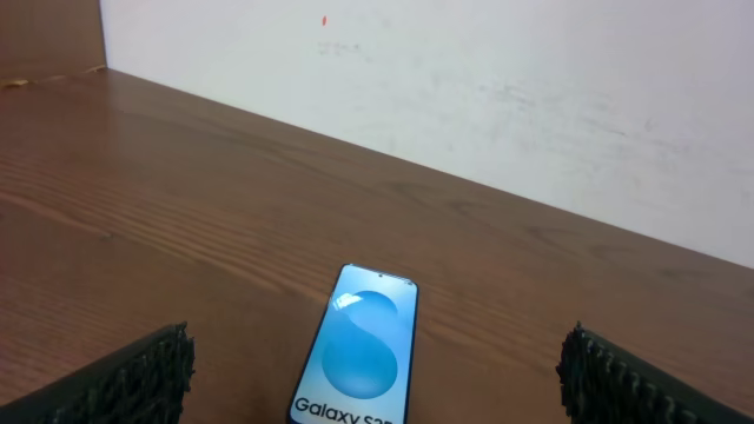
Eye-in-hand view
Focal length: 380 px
### Horizontally speaking, is the phone at 359,358 right of the tool tip? Format: JSON
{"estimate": false}

### how far forward must the claw go to be level with the phone at 359,358
Measure in m. Roughly is fine. Format: JSON
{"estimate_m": 0.13}

